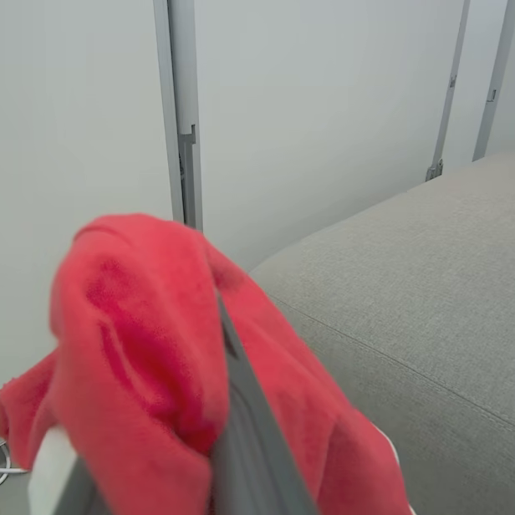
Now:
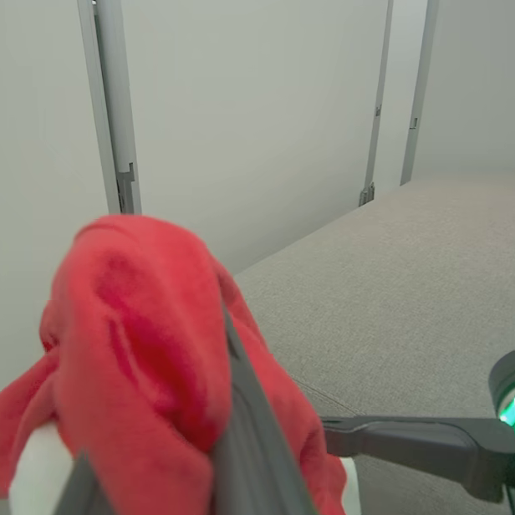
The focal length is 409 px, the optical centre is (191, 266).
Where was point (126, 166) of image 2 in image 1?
[188, 128]
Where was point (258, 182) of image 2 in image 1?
[320, 152]
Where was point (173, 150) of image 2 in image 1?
[236, 114]
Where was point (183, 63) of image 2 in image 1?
[251, 21]
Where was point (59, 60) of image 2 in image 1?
[129, 15]
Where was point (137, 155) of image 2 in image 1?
[199, 119]
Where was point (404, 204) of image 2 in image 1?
[480, 177]
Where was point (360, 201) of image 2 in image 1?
[427, 177]
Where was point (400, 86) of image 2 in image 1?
[478, 55]
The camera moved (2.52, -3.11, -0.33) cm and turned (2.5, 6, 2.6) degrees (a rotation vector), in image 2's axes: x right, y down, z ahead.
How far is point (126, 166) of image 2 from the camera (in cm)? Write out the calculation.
In image 1: (188, 128)
Lens distortion: small
With the camera's turn undone = (188, 128) rotated by (-2.5, -6, -2.6) degrees = (139, 148)
Parallax in y = 148 - 166 = -18 px
Pixels from centre = 148 - 266 = -118 px
Depth = (focal length * move down - pixels from centre * move ahead) / parallax = (409 * (-3.11) - (-118) * (-0.33)) / (-18) = (-1271.99 - 38.94) / (-18) = -1310.93 / (-18) = 72.8 cm
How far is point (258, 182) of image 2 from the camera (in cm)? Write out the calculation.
In image 1: (320, 152)
Lens distortion: small
With the camera's turn undone = (320, 152) rotated by (-2.5, -6, -2.6) degrees = (268, 169)
Parallax in y = 169 - 182 = -13 px
Pixels from centre = 169 - 266 = -97 px
Depth = (focal length * move down - pixels from centre * move ahead) / parallax = (409 * (-3.11) - (-97) * (-0.33)) / (-13) = (-1271.99 - 32.01) / (-13) = -1304 / (-13) = 100.3 cm
